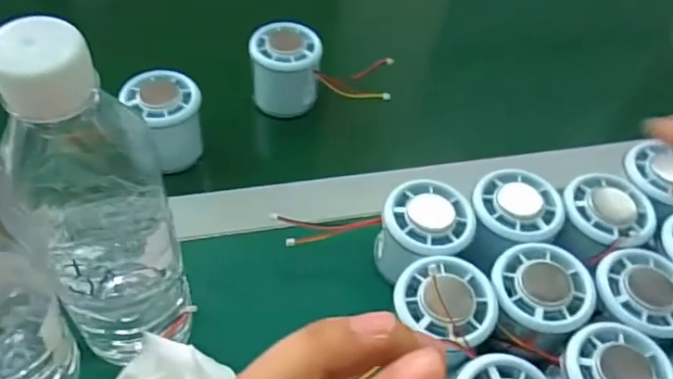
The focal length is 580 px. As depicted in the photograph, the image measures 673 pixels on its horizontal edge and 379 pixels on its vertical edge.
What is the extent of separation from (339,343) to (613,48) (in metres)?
1.053

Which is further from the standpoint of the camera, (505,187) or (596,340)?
(505,187)

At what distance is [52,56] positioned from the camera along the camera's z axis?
0.600 feet

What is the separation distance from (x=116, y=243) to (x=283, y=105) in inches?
10.40

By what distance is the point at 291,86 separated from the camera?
18.43 inches

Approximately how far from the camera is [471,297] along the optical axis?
1.084 ft

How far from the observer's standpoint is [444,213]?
369mm

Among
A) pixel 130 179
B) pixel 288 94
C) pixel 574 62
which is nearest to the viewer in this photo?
pixel 130 179

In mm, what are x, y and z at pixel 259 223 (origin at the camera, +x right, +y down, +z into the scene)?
(-51, 23, 375)

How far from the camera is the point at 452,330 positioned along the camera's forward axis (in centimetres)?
32.0

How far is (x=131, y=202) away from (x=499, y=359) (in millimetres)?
202

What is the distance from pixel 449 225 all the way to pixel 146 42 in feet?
1.609

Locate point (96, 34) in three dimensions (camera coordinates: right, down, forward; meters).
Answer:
(-0.278, -0.180, 0.660)

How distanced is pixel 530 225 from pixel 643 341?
0.089 m

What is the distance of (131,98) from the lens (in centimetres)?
41.2

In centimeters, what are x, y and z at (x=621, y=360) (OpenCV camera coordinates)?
(15.3, 9.3, 31.8)

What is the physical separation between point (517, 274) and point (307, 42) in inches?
9.74

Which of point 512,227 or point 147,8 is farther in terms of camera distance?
point 147,8

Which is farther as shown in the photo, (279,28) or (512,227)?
(279,28)

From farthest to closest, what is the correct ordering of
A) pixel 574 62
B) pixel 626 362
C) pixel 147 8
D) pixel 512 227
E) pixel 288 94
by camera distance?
pixel 574 62
pixel 147 8
pixel 288 94
pixel 512 227
pixel 626 362

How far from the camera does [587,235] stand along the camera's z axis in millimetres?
375

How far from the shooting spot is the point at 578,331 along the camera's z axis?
0.331 metres

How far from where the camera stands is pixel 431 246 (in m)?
0.355
